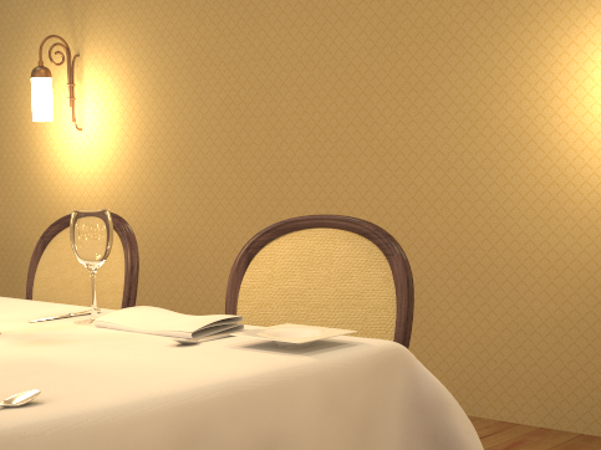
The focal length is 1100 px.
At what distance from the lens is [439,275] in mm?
4732

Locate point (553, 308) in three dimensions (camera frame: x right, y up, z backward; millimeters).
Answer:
(992, -334, -4409)

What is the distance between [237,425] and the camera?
1.60 meters

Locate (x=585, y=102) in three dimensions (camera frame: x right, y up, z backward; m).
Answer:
(1.07, 0.46, -4.29)

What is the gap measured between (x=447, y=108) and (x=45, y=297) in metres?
2.23

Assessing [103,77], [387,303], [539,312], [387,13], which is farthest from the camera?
[103,77]

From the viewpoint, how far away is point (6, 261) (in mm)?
6687

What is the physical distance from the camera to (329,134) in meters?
5.07

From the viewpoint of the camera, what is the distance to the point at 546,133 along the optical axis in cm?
440

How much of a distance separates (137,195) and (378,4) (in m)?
1.77

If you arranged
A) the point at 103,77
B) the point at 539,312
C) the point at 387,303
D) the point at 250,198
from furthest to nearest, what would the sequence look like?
the point at 103,77
the point at 250,198
the point at 539,312
the point at 387,303

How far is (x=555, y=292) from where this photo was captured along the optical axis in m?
4.40

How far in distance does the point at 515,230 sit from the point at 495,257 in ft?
0.47

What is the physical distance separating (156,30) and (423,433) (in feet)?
13.5

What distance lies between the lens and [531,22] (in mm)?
4422

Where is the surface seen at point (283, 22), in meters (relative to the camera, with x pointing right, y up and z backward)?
(-0.08, 0.93, -5.21)

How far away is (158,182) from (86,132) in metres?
0.64

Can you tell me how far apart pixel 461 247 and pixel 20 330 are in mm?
2827

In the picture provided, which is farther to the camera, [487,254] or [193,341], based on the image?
[487,254]

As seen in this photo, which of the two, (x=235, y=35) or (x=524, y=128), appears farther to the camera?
(x=235, y=35)

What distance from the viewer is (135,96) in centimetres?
587

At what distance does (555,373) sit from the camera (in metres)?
4.41

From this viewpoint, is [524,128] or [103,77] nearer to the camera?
[524,128]
